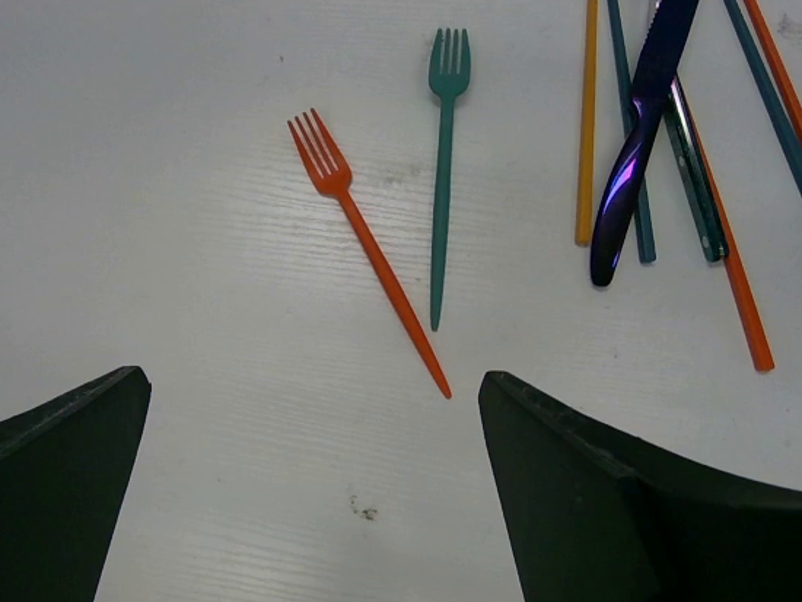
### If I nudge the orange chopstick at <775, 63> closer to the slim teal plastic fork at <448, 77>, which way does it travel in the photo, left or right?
left

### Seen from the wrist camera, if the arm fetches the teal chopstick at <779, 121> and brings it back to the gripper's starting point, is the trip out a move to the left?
no

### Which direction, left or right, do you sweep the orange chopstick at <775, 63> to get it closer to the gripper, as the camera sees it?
left

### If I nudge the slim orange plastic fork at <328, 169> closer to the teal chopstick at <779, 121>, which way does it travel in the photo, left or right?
right

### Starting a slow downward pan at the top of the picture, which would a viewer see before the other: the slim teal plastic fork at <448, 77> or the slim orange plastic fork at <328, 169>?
the slim teal plastic fork

